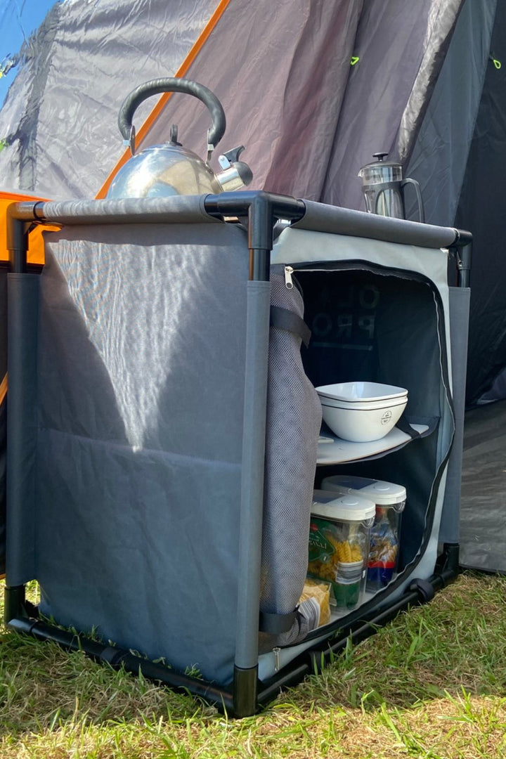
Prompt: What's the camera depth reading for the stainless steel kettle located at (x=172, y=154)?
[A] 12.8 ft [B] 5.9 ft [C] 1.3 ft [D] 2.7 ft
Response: B

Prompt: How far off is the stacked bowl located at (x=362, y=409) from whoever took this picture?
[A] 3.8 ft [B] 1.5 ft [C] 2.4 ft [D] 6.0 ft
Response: D

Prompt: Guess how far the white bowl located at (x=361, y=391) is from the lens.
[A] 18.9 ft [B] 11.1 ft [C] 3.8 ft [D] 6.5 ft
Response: D

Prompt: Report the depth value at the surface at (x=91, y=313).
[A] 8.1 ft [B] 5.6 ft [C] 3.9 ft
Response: B

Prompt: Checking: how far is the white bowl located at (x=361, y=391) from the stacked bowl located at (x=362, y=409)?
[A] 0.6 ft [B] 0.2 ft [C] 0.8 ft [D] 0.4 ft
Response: A

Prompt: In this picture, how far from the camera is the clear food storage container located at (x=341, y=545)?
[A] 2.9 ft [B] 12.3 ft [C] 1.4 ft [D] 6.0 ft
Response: D

